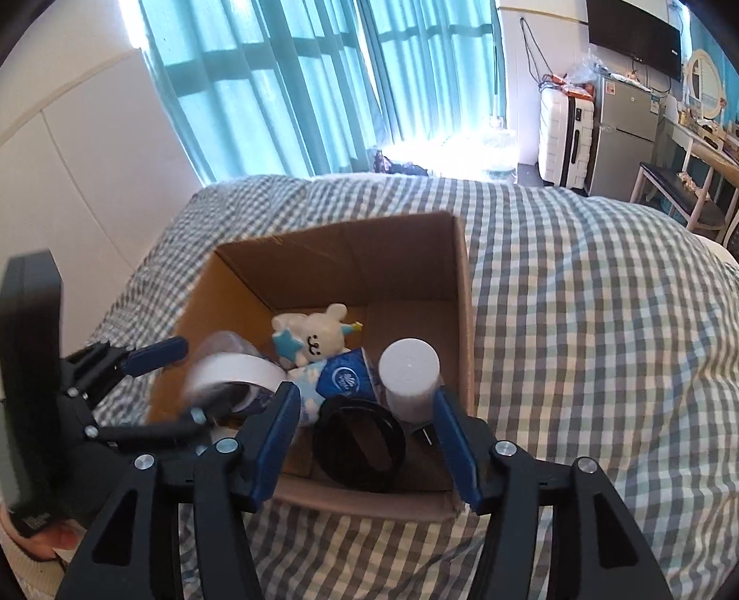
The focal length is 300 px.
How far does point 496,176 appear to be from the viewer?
4.472ft

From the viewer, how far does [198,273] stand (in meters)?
0.398

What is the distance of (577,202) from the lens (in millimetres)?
291

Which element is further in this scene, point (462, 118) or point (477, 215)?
point (462, 118)

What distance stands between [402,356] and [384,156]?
6.527 feet

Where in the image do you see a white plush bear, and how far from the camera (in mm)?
(315,337), 244 mm

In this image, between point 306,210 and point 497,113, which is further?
point 497,113

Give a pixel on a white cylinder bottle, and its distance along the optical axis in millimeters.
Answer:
(410, 375), 147 millimeters

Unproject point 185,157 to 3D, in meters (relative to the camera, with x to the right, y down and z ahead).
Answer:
(-0.536, -0.425, 0.671)

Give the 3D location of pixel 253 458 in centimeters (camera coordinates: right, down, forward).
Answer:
(-3.2, 4.4, 6.9)

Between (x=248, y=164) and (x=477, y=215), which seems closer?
(x=477, y=215)

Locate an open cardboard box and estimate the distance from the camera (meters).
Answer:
(463, 303), 0.157 meters

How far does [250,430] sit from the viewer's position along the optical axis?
0.081 m

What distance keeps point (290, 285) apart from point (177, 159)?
0.717m

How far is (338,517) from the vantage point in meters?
0.197

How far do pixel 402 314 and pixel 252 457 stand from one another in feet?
0.714

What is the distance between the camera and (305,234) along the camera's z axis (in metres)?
0.226

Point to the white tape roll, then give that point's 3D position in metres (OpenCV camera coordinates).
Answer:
[233, 375], at (-0.090, 0.049, 0.177)

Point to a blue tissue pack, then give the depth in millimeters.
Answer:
[343, 380], 230 millimeters

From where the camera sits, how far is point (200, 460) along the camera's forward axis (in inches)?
2.48

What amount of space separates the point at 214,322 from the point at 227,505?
22.2 cm

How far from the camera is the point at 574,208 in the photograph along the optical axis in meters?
0.284
